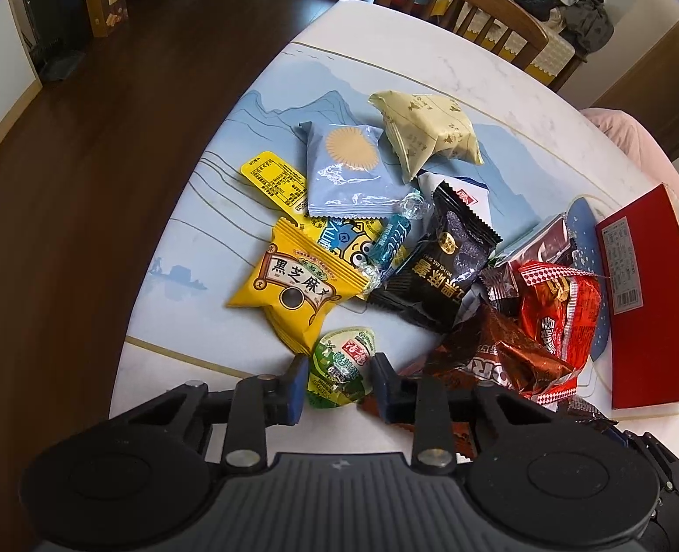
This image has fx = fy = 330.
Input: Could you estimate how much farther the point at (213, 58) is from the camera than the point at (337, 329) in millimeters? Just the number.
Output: 1023
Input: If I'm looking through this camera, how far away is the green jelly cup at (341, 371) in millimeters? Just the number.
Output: 144
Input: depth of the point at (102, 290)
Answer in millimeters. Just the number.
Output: 788
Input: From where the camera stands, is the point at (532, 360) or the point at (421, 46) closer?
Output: point at (532, 360)
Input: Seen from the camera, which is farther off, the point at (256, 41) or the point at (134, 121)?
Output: point at (256, 41)
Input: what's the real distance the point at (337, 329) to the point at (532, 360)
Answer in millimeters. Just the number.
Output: 104
